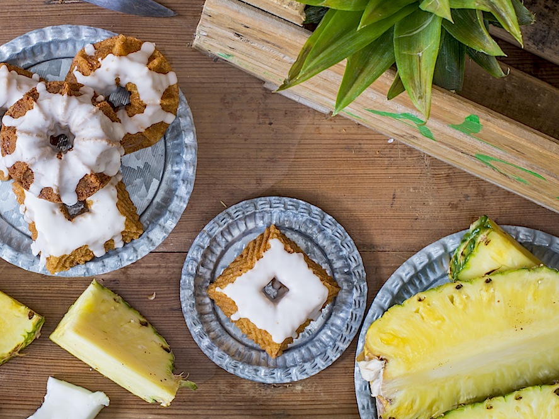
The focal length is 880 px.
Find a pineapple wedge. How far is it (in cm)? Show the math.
Position in the image: (118, 345)
Opposite edges: (72, 306), (176, 391)
Span in pixels = √((176 − 72)² + (391 − 306)²) = 134 px
Actual span ≈ 10.7 cm
Distance from the camera = focal length × actual span ÷ span in pixels = 880 × 10.7 ÷ 134 = 70.3 cm
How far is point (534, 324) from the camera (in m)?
0.63
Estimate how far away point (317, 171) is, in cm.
72.7
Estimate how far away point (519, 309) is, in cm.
62.6
